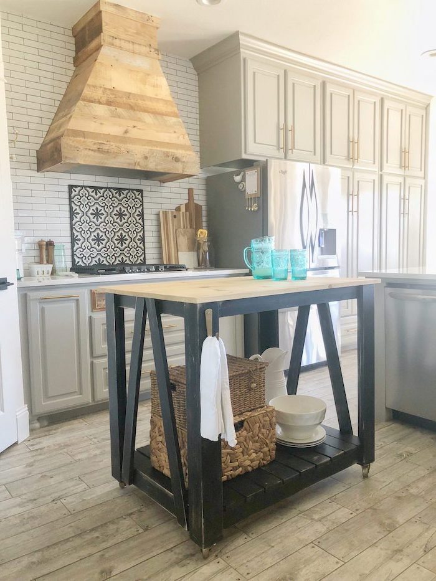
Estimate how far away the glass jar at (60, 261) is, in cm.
336.7
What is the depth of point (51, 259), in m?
3.336
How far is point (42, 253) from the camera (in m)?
3.281
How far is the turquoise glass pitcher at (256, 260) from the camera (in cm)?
216.8
